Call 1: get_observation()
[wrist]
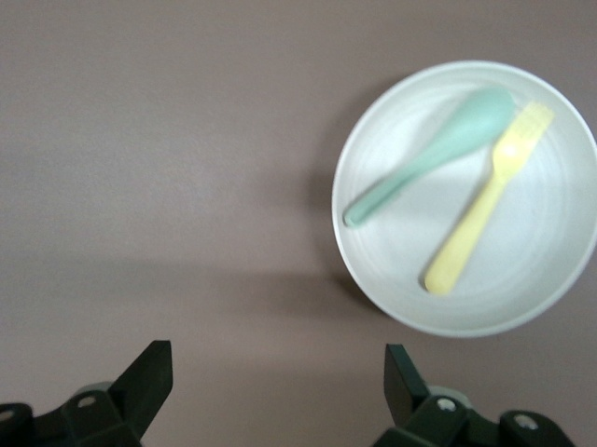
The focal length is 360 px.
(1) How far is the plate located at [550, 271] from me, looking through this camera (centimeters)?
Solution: Roughly 28.0 cm.
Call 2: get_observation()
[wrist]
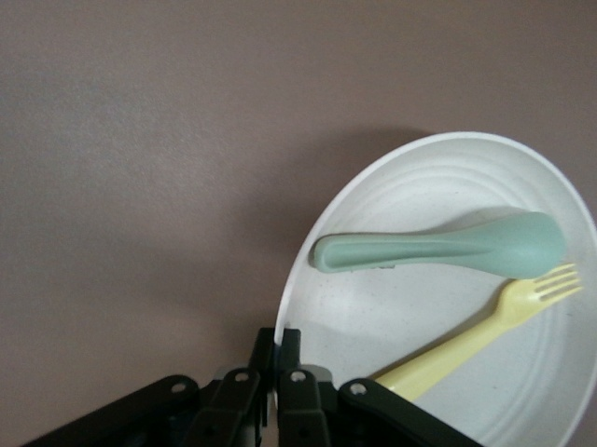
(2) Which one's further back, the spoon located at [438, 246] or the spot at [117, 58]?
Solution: The spot at [117, 58].
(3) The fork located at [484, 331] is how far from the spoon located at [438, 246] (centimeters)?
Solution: My estimate is 5.8 cm.
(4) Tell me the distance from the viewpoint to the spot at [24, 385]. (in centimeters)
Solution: 20.8 cm or so.
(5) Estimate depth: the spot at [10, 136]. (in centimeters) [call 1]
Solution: Its depth is about 27.4 cm.
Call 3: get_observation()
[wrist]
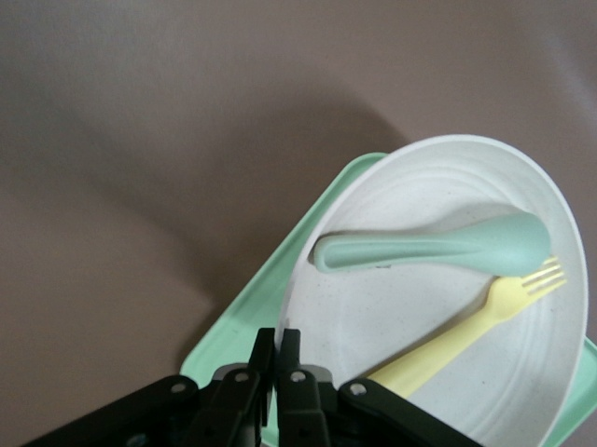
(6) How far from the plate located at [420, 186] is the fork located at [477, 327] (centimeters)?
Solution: That's roughly 9.5 cm.
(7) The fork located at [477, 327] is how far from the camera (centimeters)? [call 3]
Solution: Its depth is about 21.4 cm.
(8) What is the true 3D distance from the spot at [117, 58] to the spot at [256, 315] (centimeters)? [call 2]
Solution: The distance is about 16.3 cm.
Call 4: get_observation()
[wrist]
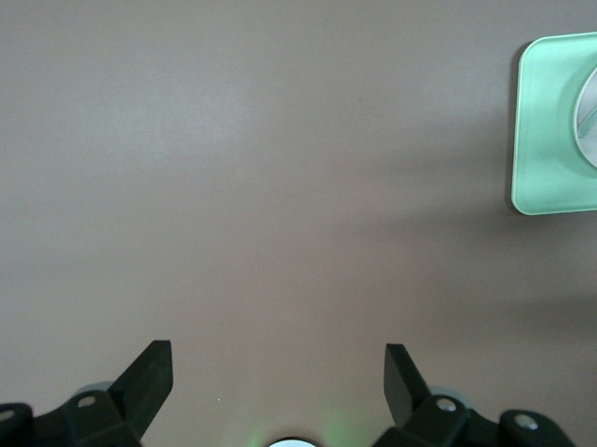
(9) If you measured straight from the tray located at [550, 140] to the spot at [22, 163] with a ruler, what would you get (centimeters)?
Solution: Roughly 84.4 cm.
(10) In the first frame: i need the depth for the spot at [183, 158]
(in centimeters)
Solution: Looks like 27.9 cm.
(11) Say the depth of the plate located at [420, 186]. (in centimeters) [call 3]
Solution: 18.7 cm from the camera.
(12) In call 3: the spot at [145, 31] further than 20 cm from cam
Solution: Yes
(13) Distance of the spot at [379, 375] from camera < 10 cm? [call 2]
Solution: No
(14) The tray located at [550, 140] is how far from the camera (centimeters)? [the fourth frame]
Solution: It's 56.0 cm away.
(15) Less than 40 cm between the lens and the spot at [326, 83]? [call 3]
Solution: Yes
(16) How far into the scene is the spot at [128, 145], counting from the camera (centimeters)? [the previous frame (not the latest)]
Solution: About 26.0 cm from the camera.
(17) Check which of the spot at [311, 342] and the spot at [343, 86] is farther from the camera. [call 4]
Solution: The more distant is the spot at [311, 342].
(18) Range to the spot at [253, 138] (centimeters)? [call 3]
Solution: Its depth is about 27.2 cm.
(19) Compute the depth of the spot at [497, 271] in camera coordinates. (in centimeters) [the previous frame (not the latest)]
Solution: Approximately 20.4 cm.
